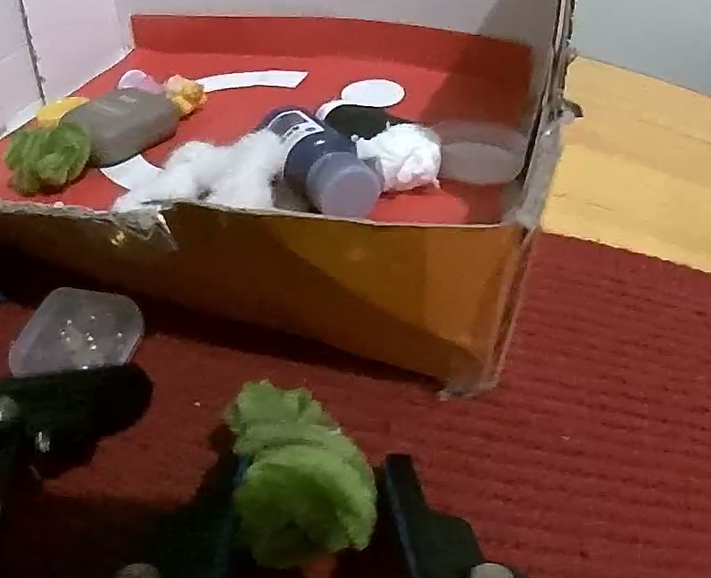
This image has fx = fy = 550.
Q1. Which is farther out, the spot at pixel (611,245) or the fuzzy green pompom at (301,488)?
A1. It's the spot at pixel (611,245).

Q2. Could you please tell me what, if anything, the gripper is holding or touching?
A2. A fluffy, ruffled green object is between the gripper's jaws.

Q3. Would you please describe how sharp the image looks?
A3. The image is rather soft and slightly blurry, with little fine detail.

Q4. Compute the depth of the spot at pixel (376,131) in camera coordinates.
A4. The depth is 198 mm.

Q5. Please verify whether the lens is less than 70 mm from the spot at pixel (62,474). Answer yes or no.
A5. No.

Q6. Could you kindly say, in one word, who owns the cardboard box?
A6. Unknown

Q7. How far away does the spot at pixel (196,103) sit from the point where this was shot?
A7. The depth is 254 mm.

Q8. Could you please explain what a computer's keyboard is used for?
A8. A keyboard is used to type text and enter commands into a computer.

